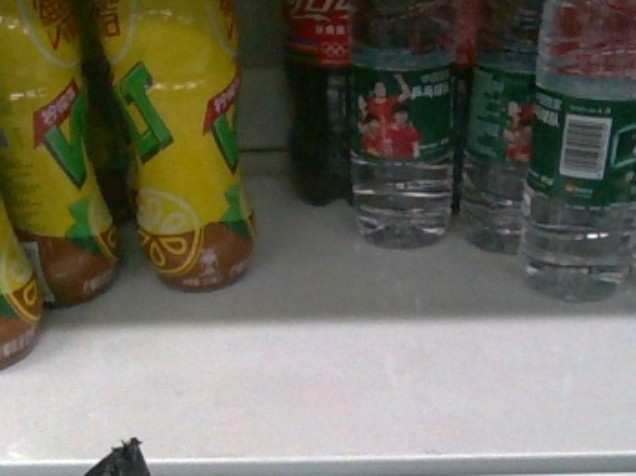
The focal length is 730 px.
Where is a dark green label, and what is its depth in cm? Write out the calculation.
Position in the image: (593, 144)
Endpoints: (586, 206), (597, 101)
Span in pixels = √((597 − 586)² + (206 − 101)²) = 106 px
Actual span ≈ 5.3 cm
Distance from the camera = focal length × actual span ÷ span in pixels = 730 × 5.3 ÷ 106 = 36.5 cm
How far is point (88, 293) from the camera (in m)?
0.40
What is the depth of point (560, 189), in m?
0.38
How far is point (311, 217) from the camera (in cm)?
50.9
